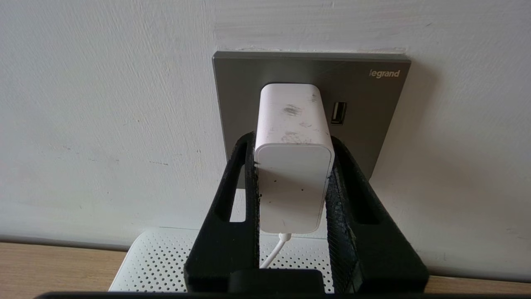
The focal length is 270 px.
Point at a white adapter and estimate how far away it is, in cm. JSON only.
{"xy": [293, 148], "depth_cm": 9.8}
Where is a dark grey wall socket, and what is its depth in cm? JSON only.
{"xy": [358, 80], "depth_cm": 12.3}
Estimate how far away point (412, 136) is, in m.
0.150
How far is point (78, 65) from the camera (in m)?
0.144
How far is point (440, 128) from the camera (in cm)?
14.4
